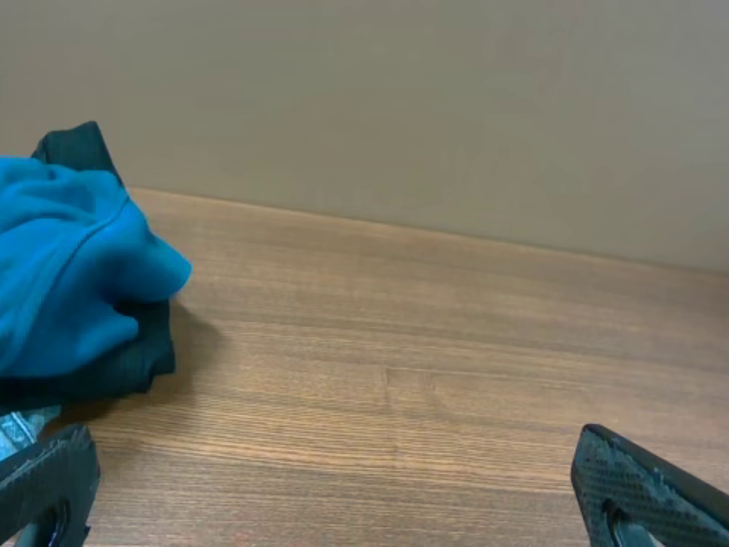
Looking at the spot at pixel (3, 64) and the spot at pixel (609, 221), what sits nearer the lens is the spot at pixel (3, 64).
When the spot at pixel (195, 500) and the spot at pixel (412, 207) are compared by camera distance, the farther is the spot at pixel (412, 207).
The spot at pixel (609, 221) lies at a distance from the spot at pixel (158, 476) of about 60.3 cm.
